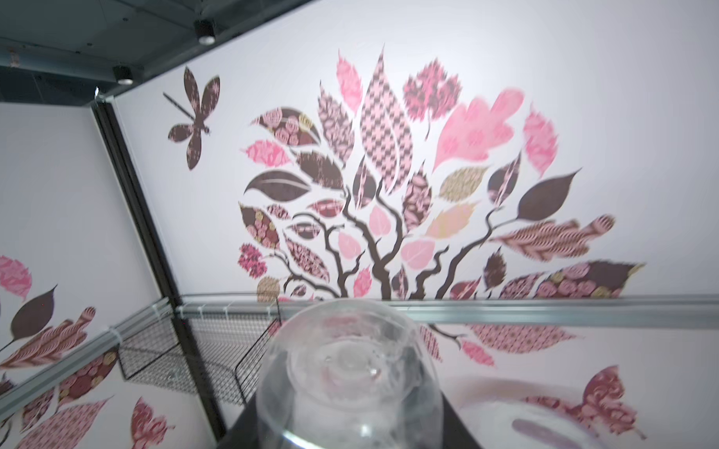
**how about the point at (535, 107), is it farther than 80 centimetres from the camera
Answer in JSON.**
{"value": false}

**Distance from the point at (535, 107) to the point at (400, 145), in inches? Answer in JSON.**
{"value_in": 7.6}

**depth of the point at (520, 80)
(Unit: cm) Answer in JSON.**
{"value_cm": 37.3}

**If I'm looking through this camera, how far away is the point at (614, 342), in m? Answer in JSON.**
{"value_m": 0.459}

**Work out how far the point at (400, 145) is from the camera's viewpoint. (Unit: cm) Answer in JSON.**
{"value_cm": 44.8}

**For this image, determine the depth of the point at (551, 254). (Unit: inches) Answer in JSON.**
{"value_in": 17.1}

